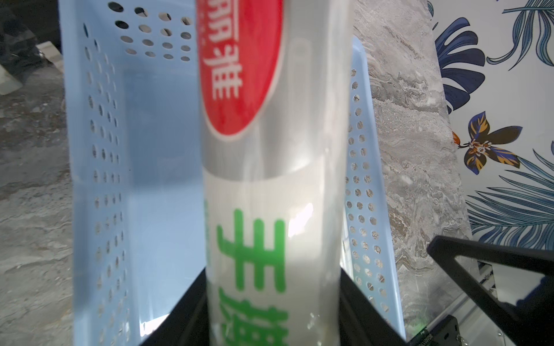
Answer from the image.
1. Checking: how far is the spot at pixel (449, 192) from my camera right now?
Approx. 16.5 in
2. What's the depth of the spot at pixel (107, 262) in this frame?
Approx. 5.2 in
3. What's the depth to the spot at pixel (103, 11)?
Approx. 5.3 in
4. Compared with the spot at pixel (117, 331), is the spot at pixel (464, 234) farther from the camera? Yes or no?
Yes
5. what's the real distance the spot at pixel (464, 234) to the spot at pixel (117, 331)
Approx. 24.1 in
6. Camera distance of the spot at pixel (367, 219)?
Approx. 8.9 in
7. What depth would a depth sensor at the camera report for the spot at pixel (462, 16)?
Approx. 18.5 in
